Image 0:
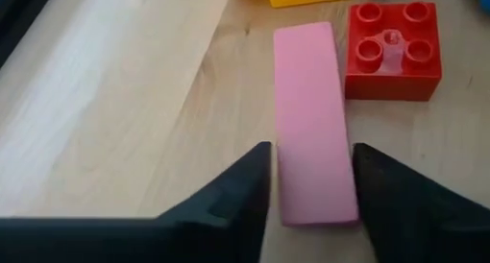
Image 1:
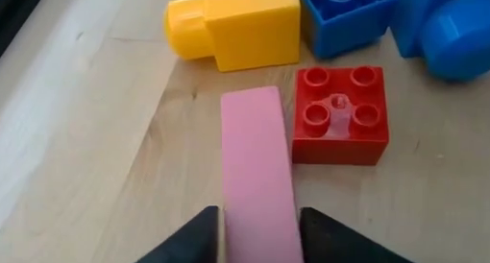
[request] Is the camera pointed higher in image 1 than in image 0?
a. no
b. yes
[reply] b
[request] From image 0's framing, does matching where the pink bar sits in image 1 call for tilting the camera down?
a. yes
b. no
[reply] b
